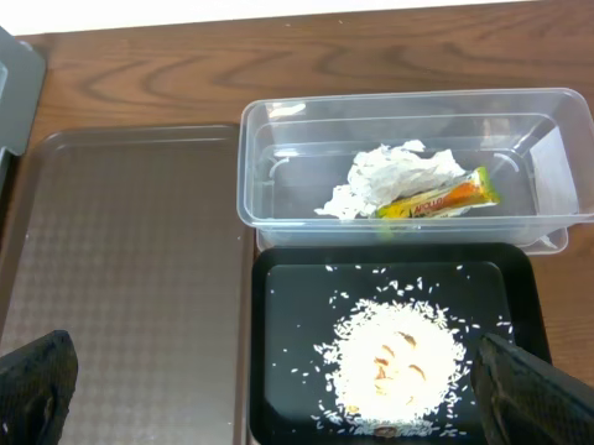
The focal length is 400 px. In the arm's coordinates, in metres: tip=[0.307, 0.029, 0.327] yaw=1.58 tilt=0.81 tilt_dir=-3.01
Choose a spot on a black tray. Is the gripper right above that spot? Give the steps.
Black tray: pixel (295, 317)
Spot straight below the gripper: (310, 375)
Error right in the picture: about -0.014 m
Error up in the picture: about 0.057 m
Picture right, in the arm's axes = (cos(yaw), sin(yaw)) = (cos(1.58), sin(1.58)) = (-0.009, 1.000)
Picture up, in the arm's axes = (-sin(yaw), cos(yaw)) = (-1.000, -0.009)
Move = error right * picture right + error up * picture up = -0.014 * (-0.009, 1.000) + 0.057 * (-1.000, -0.009) = (-0.057, -0.015) m
Goal = tip + move = (0.307, 0.029) + (-0.057, -0.015) = (0.250, 0.014) m
Distance to move = sqrt((-0.057)^2 + (-0.015)^2) = 0.059 m
Lined up (within 0.02 m)? 0.059 >= 0.02, so no
